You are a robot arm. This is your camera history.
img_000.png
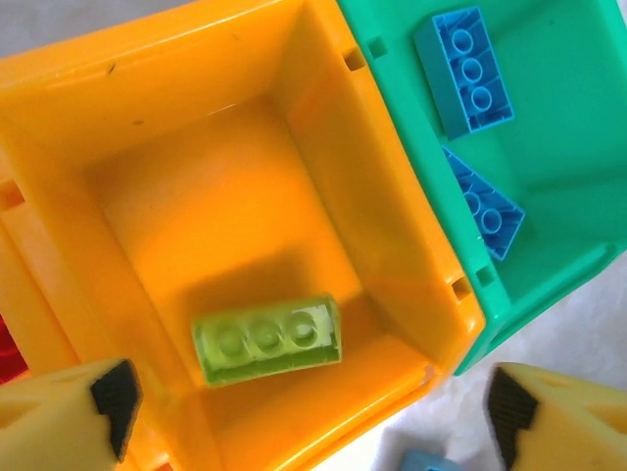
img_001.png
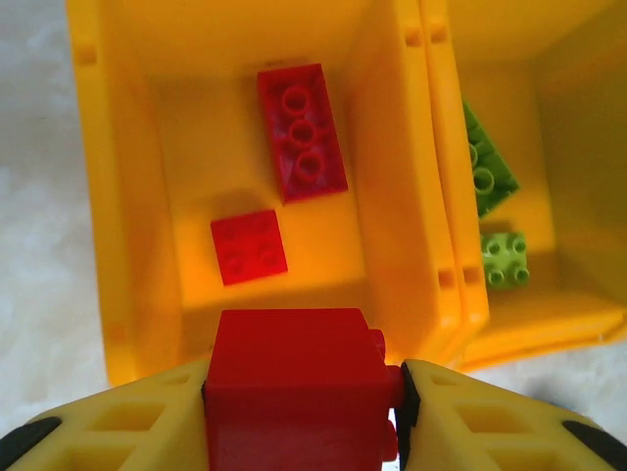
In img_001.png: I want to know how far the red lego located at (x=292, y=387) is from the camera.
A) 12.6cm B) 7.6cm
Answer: B
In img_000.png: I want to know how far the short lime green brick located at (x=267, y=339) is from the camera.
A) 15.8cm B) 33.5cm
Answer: A
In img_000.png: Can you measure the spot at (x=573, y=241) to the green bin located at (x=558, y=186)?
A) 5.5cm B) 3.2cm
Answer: B
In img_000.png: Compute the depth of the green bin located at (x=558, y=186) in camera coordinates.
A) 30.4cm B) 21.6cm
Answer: B
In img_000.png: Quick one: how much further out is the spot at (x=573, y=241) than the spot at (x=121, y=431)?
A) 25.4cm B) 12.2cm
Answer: B
